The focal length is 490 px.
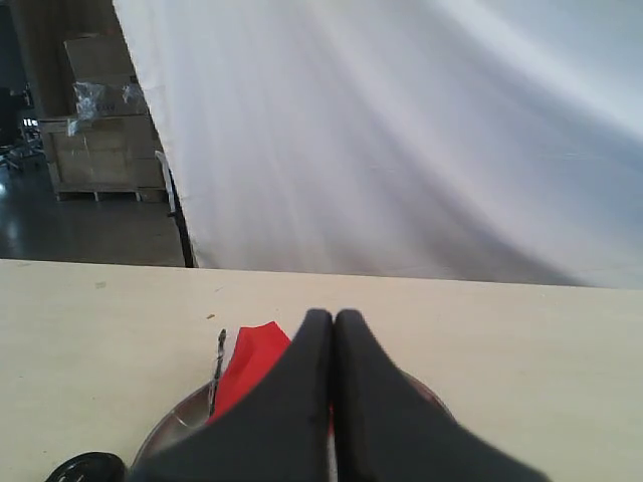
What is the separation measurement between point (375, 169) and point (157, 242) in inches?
101.65

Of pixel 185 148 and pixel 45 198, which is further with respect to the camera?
pixel 45 198

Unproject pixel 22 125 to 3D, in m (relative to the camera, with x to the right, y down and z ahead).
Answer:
(-3.748, -1.204, 6.299)

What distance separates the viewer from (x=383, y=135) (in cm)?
110.6

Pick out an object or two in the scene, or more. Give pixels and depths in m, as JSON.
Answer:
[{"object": "tray", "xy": [177, 432], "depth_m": 0.442}]

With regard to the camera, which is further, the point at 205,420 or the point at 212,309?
the point at 212,309

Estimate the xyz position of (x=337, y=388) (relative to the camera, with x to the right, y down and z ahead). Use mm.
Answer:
(3, 34, 101)

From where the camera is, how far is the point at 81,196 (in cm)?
490.6

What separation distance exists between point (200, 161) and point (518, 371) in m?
0.982

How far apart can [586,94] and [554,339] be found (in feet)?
1.943

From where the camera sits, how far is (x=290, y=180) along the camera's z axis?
122.6cm

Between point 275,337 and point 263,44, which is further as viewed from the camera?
point 263,44

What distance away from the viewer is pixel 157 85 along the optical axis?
4.073 feet

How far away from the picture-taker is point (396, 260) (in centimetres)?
120.0

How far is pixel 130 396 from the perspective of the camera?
0.525m

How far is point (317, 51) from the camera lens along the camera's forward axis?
42.71 inches

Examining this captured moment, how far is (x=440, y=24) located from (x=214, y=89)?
541 millimetres

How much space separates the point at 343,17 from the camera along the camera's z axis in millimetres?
1041
